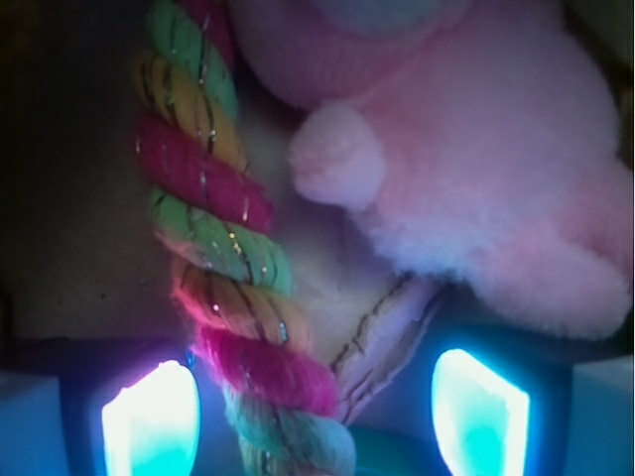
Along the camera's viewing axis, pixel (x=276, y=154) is 4 inches out.
